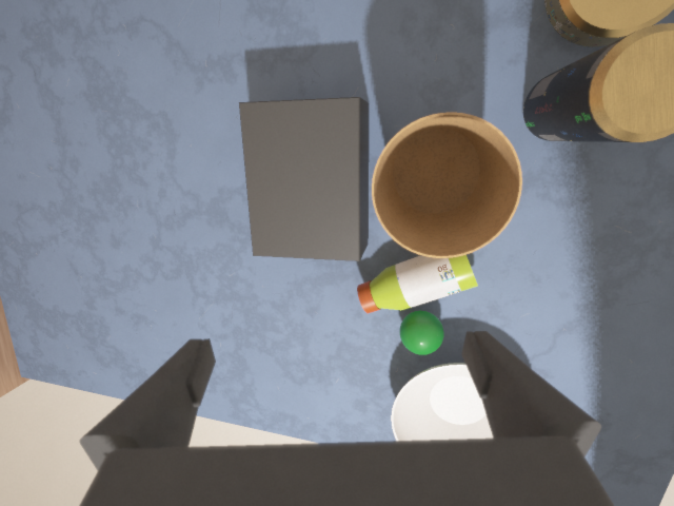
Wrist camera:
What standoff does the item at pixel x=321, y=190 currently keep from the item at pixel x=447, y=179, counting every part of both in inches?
0.8

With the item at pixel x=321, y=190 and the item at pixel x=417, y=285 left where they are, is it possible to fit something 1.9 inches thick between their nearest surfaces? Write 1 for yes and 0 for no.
0

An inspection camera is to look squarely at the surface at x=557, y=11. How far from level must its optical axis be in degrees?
1

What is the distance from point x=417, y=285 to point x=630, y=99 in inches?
7.6

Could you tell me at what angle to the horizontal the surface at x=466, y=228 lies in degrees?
89

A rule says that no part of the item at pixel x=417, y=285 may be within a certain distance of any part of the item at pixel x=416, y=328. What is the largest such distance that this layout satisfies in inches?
0.4

